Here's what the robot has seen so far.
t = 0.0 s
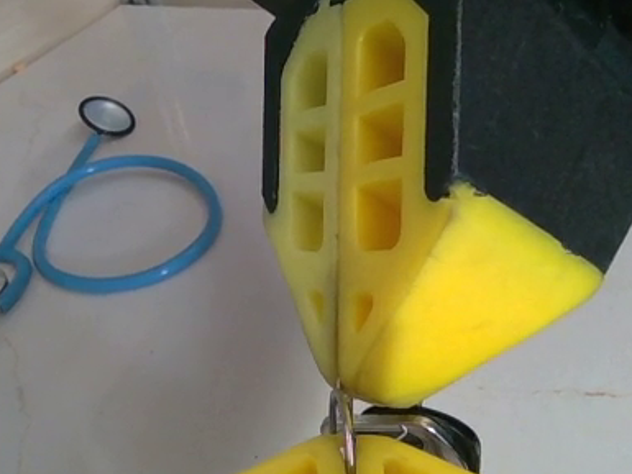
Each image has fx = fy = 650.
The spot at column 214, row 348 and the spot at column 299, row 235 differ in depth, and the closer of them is the spot at column 299, row 235.
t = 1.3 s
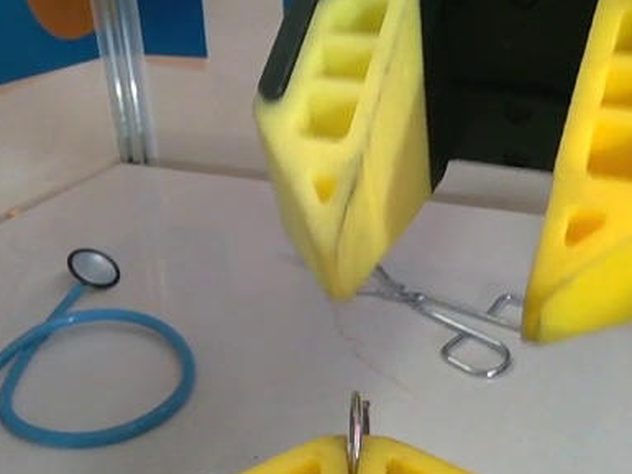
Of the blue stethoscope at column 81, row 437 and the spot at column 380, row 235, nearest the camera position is the spot at column 380, row 235.
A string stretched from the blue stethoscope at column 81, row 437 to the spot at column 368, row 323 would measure 21.3 centimeters.
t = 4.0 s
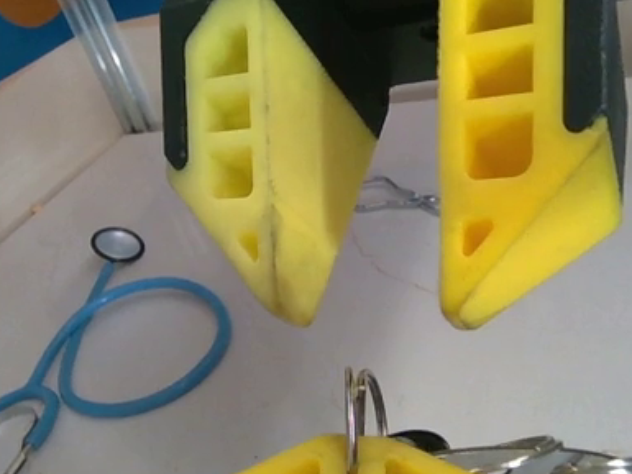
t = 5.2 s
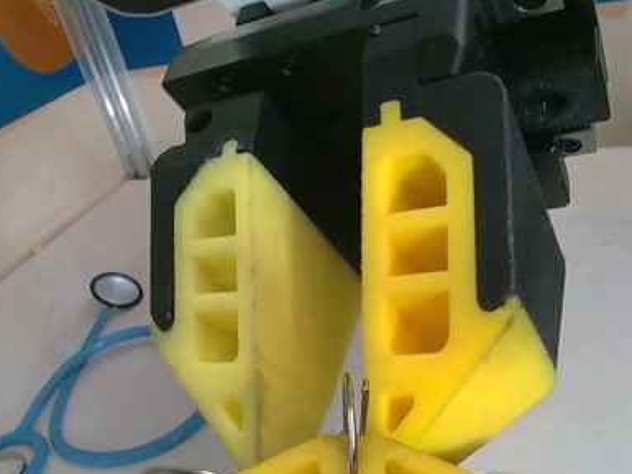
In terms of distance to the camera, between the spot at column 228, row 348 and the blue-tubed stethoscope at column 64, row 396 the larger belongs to the blue-tubed stethoscope at column 64, row 396.
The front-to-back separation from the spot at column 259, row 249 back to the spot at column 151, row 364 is 37.1 centimeters.
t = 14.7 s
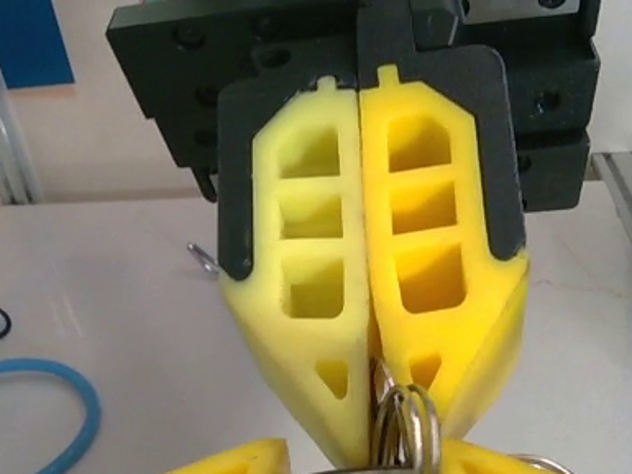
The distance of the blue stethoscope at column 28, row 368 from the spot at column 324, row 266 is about 43.4 centimeters.
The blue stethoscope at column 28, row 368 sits 47.4 centimeters from the camera.
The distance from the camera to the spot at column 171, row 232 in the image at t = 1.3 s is 65.3 centimeters.
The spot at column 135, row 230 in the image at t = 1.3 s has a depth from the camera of 66.1 centimeters.
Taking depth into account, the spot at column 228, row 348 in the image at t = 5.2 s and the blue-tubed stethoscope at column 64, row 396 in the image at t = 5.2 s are 40.4 centimeters apart.
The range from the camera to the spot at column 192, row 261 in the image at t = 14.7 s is 60.1 centimeters.
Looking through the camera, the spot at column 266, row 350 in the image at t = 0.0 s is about 33.9 centimeters away.
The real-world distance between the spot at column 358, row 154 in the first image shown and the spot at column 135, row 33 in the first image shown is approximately 69.1 centimeters.
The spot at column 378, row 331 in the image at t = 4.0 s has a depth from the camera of 41.0 centimeters.
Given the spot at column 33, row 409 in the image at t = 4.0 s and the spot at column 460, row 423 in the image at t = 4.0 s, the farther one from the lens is the spot at column 33, row 409 in the image at t = 4.0 s.
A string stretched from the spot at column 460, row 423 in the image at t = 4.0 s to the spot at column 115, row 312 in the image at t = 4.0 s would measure 29.7 centimeters.
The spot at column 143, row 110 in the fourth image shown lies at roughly 90.3 centimeters from the camera.
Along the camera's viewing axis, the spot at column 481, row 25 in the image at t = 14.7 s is 13.4 centimeters out.
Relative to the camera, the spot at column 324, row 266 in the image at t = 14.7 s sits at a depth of 10.4 centimeters.
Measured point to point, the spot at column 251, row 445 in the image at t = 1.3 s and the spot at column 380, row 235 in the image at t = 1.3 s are 28.8 centimeters apart.
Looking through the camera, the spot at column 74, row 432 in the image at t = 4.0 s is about 41.3 centimeters away.
